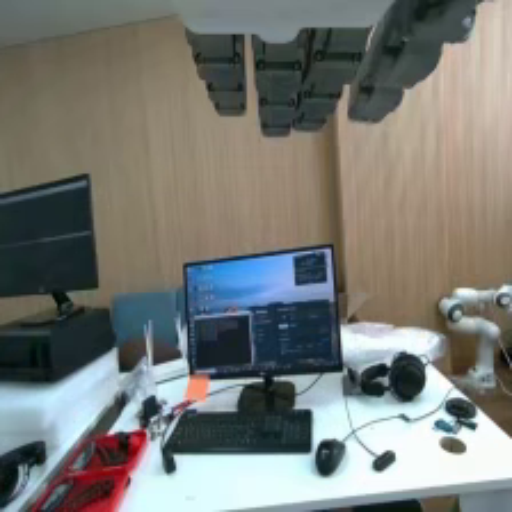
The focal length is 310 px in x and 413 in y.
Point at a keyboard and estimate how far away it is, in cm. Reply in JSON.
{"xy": [291, 430], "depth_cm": 93.3}
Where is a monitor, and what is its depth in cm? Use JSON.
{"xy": [46, 232], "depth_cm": 123.1}
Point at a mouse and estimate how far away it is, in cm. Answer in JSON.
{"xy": [330, 453], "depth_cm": 79.9}
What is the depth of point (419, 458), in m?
0.79
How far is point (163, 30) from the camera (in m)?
2.76
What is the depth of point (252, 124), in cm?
281.9
